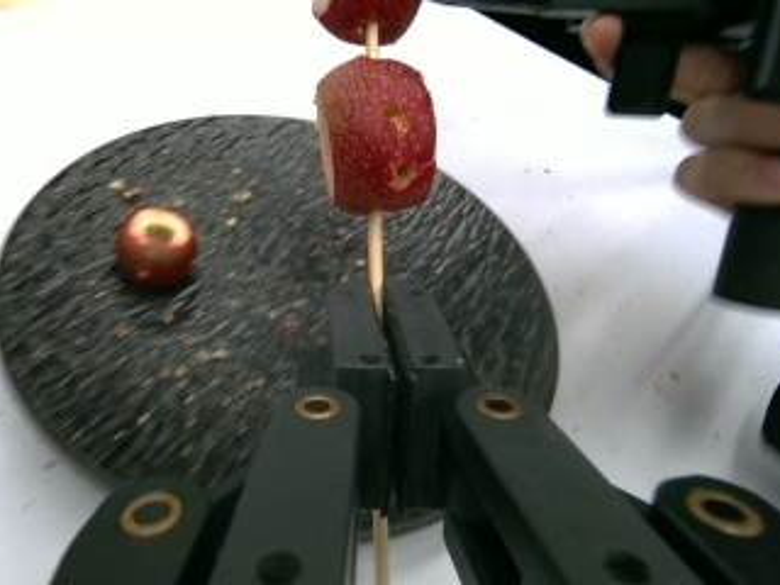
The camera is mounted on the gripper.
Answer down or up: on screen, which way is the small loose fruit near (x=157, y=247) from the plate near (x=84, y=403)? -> up
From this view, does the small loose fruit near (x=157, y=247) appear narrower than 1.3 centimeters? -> nope
